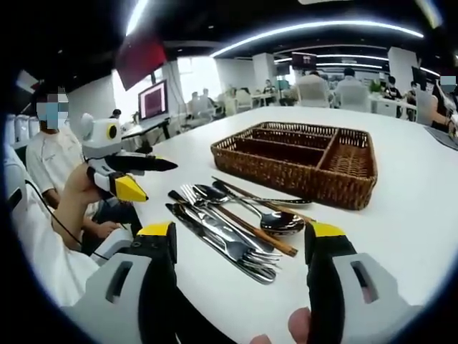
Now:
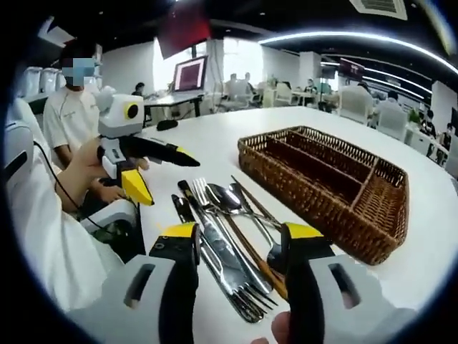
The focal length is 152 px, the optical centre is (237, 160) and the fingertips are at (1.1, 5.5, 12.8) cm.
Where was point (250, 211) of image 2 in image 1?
[234, 197]
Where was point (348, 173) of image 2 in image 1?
[311, 146]
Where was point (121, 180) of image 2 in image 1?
[115, 187]
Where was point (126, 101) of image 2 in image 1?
[106, 123]
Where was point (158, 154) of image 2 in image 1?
[140, 166]
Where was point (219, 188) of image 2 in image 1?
[204, 186]
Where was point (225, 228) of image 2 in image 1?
[218, 215]
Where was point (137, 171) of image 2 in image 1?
[129, 176]
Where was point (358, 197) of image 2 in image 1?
[323, 160]
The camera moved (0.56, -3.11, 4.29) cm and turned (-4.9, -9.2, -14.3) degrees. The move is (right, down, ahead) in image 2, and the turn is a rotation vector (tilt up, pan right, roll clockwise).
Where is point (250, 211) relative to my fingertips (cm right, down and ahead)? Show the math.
In image 1: (234, 197)
Lens distortion: small
With the camera's turn undone = (234, 197) rotated by (4.9, 9.2, 14.3) degrees = (251, 185)
Disparity in y = 185 - 211 = -26 px
Pixels from centre = 185 - 160 = 25 px
Depth = (focal length · move down - pixels from centre · move ahead) / disparity = (152 · (-3.11) - 25 · 4.29) / (-26) = (-472.72 - 107.25) / (-26) = -579.97 / (-26) = 22.3 cm
Right of the camera ≈ 2.0 cm
Down from the camera ≈ 7.8 cm
From the fingertips = (right, down, depth) - fingertips = (2.0, 7.8, 22.3) - (1.1, 5.5, 12.8) = (0.9, 2.3, 9.5) cm
Between the fingers? no
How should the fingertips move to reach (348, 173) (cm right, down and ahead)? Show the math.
In image 1: (311, 146)
Lens distortion: too large to triangulate
Depth by eye ≈ 26.5 cm
Right of the camera ≈ 24.0 cm
Down from the camera ≈ 2.9 cm
From the fingertips = (right, down, depth) - fingertips = (24.0, 2.9, 26.5) - (1.1, 5.5, 12.8) = (22.9, -2.6, 13.7) cm
Between the fingers? no
